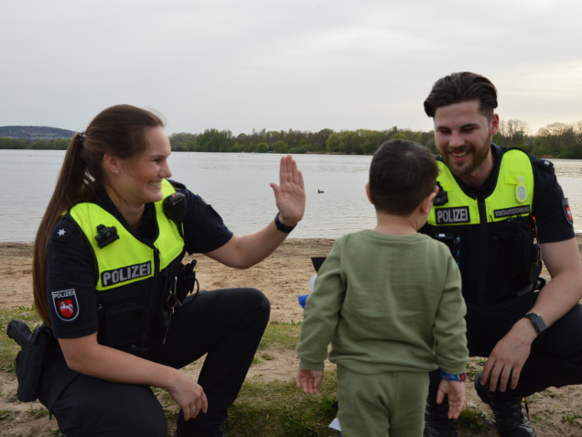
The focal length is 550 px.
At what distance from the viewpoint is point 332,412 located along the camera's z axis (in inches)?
128

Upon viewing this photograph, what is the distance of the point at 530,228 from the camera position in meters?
3.12

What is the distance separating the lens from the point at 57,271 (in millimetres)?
2353

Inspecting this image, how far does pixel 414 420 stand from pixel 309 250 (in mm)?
9738

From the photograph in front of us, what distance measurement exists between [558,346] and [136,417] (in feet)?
7.16

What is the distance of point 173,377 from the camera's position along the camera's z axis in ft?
8.11

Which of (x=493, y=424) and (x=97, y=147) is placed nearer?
(x=97, y=147)

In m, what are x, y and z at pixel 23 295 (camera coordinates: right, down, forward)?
(-3.64, 1.05, 7.47)

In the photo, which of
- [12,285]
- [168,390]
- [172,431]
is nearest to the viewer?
[168,390]

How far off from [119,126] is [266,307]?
4.13 ft

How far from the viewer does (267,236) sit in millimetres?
3077

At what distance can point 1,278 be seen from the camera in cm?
864

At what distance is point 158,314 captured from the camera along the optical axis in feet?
9.25

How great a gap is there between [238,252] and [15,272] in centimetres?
735

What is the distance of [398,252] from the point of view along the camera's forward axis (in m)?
2.12

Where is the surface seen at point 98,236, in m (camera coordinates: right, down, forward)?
(-0.85, 0.08, 2.43)

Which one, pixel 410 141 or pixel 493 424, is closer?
pixel 410 141

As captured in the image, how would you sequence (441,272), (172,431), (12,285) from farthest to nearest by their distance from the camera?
(12,285), (172,431), (441,272)

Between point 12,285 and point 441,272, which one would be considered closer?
point 441,272

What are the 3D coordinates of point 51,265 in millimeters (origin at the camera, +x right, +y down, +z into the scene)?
(-1035, 202, 2372)

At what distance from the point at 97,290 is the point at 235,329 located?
0.83 meters

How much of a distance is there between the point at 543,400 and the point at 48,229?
10.1 ft

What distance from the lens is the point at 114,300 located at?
2.55 metres
